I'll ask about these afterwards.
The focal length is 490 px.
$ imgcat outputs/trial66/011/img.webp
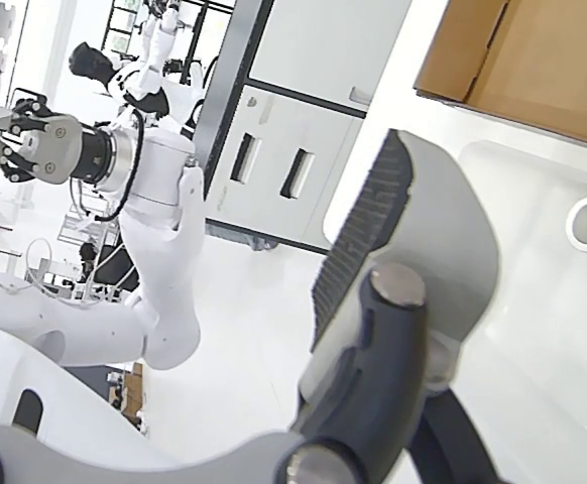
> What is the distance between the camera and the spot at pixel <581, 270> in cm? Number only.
50.6
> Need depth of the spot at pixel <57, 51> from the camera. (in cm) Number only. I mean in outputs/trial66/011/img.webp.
550.7
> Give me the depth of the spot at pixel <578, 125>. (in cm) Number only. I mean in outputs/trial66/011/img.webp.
52.3
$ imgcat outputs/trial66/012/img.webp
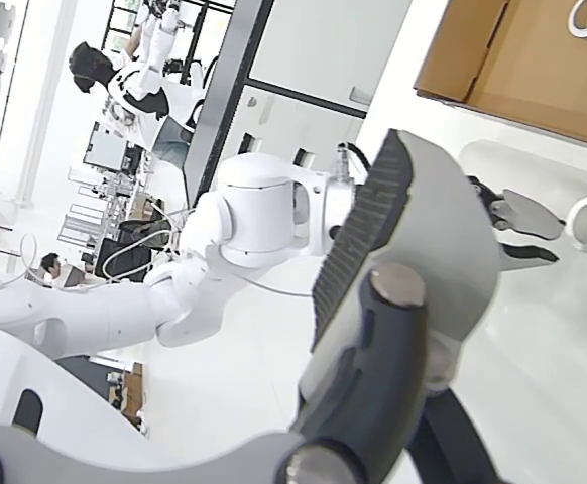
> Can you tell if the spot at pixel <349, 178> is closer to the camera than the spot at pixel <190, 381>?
yes
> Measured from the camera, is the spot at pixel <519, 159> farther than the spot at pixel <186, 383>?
no
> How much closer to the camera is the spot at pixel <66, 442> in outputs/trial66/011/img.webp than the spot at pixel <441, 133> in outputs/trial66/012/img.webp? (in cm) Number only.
35.6
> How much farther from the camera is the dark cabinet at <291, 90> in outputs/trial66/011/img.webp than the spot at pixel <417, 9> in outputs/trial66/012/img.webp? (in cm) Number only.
28.7
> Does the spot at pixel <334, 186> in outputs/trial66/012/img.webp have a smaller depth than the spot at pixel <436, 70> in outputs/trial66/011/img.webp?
yes
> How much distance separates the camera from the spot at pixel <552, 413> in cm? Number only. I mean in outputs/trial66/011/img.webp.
50.3
